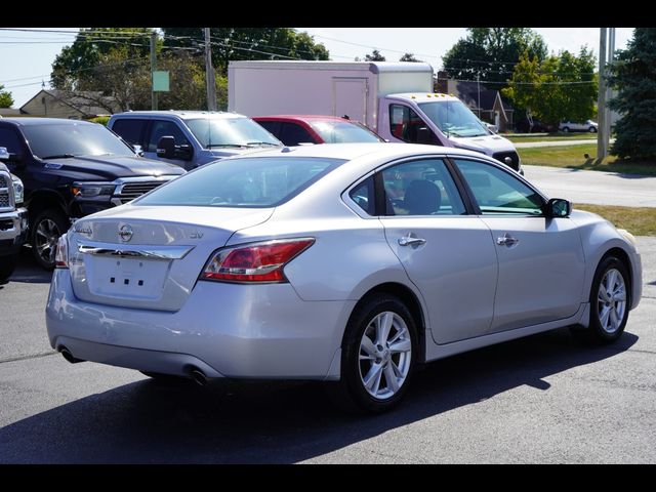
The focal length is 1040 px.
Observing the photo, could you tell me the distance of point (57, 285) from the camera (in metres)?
6.21

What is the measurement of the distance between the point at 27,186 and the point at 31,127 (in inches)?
45.9

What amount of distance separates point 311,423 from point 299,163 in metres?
1.69

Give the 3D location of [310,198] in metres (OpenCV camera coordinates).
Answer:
(-0.10, -0.28, 6.07)

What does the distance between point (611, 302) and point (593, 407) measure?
1985 millimetres

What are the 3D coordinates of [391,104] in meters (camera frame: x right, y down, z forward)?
(1.44, -3.25, 23.73)

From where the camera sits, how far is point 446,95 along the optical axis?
24.8 metres

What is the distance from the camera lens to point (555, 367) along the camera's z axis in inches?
290

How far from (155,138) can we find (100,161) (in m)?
3.59

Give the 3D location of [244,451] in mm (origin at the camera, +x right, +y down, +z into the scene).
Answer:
(-437, 1076, 5434)

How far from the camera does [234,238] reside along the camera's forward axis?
5.60m

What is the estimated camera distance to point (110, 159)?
44.3 ft

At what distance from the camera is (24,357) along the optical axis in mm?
7742

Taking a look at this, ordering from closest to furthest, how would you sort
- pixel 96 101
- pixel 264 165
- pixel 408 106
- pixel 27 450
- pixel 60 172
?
pixel 27 450
pixel 264 165
pixel 60 172
pixel 408 106
pixel 96 101

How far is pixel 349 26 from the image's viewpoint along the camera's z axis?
746 cm

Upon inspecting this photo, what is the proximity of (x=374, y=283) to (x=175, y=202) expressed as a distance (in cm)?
138

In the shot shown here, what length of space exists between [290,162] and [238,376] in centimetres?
172

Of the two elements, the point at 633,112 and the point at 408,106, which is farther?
the point at 633,112

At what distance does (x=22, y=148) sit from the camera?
13.5 metres

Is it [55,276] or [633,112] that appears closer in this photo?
[55,276]

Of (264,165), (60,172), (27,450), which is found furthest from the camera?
(60,172)

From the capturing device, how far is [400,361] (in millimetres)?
6258
